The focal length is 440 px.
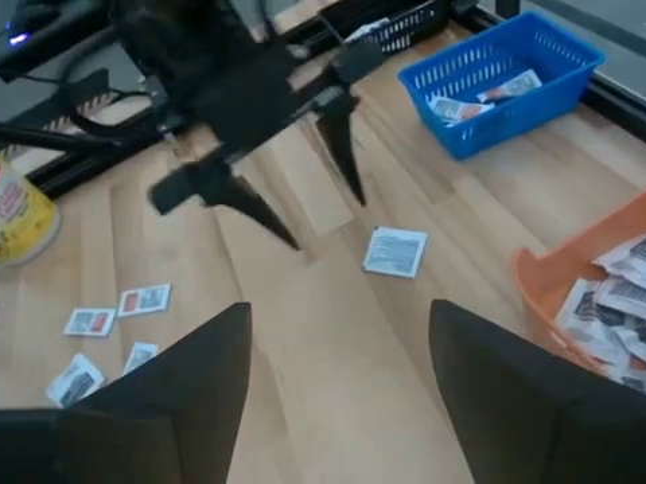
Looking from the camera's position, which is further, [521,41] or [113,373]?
[521,41]

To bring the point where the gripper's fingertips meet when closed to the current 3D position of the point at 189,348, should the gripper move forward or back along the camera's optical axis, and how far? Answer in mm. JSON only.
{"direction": "back", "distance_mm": 35}

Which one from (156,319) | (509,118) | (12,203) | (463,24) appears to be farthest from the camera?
(463,24)

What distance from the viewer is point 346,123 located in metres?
0.291

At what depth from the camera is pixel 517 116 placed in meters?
0.414

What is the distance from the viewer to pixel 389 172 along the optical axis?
463mm

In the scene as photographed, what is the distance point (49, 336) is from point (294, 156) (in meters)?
0.347

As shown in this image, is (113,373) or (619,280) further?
(113,373)

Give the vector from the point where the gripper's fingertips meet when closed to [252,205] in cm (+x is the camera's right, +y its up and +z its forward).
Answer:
(-5.5, 4.5, 19.4)

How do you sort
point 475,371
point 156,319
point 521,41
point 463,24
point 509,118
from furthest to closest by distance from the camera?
point 463,24 → point 521,41 → point 156,319 → point 509,118 → point 475,371

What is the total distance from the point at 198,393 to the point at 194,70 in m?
0.245

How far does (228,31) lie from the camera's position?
265mm

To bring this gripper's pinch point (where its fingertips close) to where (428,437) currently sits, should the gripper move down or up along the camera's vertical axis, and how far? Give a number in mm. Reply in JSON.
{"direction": "down", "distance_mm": 118}

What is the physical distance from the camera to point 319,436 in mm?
329

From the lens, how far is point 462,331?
8.9 centimetres

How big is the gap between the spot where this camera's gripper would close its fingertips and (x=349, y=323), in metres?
0.272

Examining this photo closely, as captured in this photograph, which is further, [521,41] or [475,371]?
[521,41]

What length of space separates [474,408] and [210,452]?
5.0cm

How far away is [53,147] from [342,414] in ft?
1.730

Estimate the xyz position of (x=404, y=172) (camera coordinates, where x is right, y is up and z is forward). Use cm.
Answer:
(8.4, 7.2, 45.7)

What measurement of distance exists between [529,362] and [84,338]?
1.602 ft

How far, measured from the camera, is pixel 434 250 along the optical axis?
1.291ft

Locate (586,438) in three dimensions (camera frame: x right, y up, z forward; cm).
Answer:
(3.4, -2.6, 5.7)

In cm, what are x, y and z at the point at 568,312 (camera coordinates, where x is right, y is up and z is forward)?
(17.7, -5.1, 32.1)

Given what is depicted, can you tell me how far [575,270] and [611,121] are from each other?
18.1cm

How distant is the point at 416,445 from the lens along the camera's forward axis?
1.007ft

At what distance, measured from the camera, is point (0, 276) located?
0.562 meters
